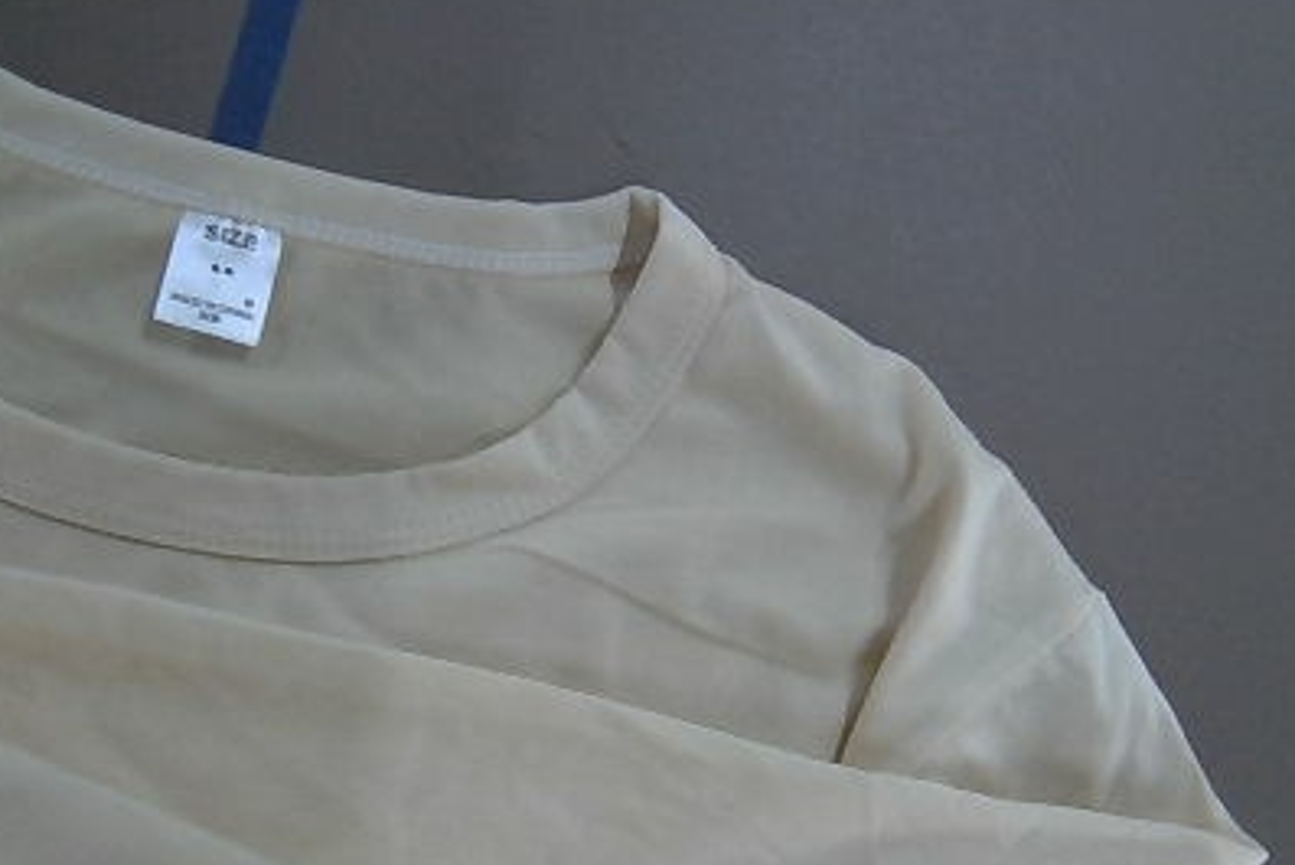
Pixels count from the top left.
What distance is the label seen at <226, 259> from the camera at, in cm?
approximately 30.7 cm

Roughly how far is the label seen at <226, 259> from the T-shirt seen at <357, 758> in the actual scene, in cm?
approximately 10.4 cm

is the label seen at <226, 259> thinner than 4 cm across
yes

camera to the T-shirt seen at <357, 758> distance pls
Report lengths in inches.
approximately 11.8 in

